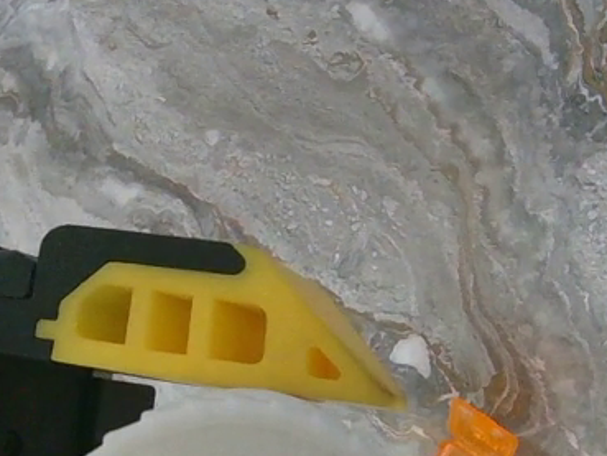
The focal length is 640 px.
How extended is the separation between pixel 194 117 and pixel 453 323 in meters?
0.20

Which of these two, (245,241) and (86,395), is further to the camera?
(245,241)

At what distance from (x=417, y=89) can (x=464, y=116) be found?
30 millimetres

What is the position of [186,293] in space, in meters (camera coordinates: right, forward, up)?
(-0.021, 0.115, -0.012)

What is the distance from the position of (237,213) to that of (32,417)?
25.5 cm

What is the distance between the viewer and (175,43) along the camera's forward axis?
0.43m

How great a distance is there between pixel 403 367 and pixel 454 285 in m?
0.05

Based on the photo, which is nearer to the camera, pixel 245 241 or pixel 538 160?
pixel 538 160

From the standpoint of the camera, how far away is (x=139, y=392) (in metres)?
0.16

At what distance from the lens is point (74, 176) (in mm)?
456

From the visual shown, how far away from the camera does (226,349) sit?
11.4 cm

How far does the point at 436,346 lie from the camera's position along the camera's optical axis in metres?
0.32

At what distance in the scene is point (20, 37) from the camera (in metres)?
0.51

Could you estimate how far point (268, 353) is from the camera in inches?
4.37

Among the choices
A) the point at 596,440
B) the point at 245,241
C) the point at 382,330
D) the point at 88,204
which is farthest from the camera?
the point at 88,204

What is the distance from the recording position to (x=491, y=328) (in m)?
0.31

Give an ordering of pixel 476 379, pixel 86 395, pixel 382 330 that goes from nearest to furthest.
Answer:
pixel 86 395 → pixel 476 379 → pixel 382 330

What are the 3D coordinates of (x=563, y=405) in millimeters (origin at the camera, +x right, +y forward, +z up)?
(112, 289, -78)

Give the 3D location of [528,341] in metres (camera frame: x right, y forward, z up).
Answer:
(0.101, 0.300, -0.051)

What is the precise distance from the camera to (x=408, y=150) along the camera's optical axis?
0.34m

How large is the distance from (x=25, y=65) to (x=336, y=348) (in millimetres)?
477

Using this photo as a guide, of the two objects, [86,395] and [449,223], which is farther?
[449,223]

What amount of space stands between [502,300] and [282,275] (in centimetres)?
21.6
